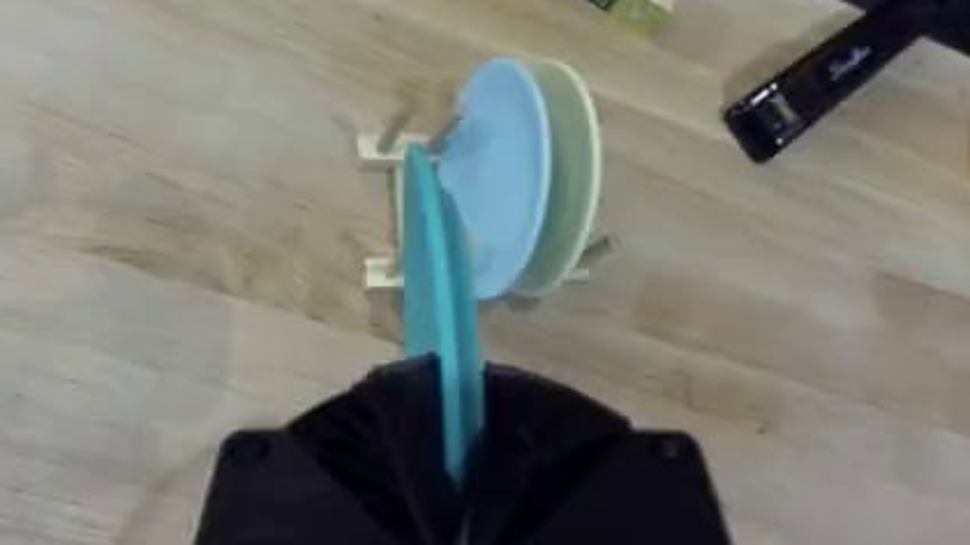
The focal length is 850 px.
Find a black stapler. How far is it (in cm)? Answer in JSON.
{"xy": [830, 77], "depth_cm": 48.1}
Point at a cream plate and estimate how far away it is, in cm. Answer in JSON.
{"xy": [573, 160], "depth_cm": 38.1}
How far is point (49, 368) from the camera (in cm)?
39.9
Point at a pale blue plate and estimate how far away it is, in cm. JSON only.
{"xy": [497, 167], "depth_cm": 39.9}
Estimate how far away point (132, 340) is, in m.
0.41
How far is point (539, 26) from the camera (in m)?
0.51
